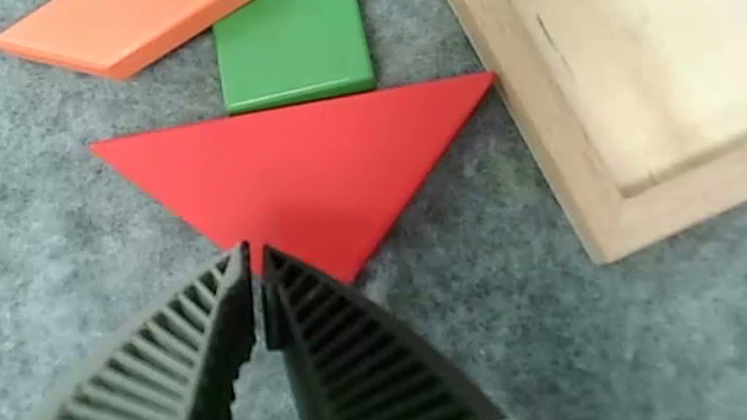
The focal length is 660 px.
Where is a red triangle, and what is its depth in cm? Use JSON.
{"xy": [308, 180], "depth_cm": 15.0}
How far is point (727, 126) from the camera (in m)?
0.152
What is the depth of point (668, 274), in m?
0.147
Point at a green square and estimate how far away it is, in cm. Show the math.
Position in the image: (292, 48)
Endpoints: (216, 45), (359, 17)
Size in pixels = √((359 - 216)² + (45 - 17)²) = 146 px
Actual size ≈ 3.6 cm
Distance = focal length · actual size / size in pixels = 660 · 3.6 / 146 = 16.3 cm
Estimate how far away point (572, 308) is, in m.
0.147
